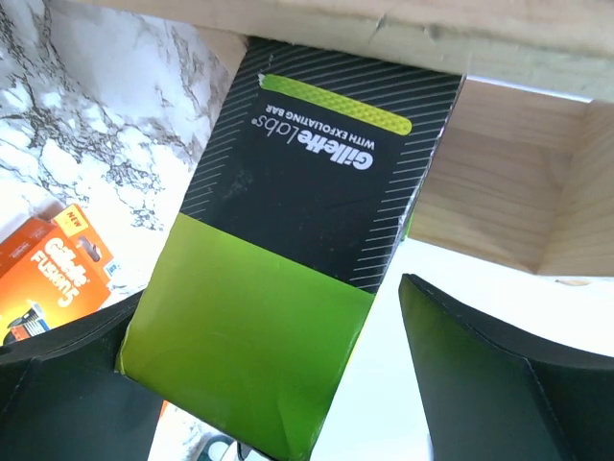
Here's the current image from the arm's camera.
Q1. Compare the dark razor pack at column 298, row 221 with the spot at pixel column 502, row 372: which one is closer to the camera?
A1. The spot at pixel column 502, row 372.

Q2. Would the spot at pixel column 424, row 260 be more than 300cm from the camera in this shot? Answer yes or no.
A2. No.

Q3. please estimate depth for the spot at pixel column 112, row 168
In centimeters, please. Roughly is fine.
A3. 35cm.

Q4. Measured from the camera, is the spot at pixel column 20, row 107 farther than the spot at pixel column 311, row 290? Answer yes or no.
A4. Yes.

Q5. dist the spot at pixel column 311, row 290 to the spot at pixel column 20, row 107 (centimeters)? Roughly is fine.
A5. 28cm.

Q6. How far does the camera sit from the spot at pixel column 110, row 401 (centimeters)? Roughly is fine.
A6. 9cm.

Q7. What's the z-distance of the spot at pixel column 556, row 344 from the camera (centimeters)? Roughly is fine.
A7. 8cm.

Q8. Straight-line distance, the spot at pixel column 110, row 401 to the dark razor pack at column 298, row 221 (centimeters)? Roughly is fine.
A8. 6cm.

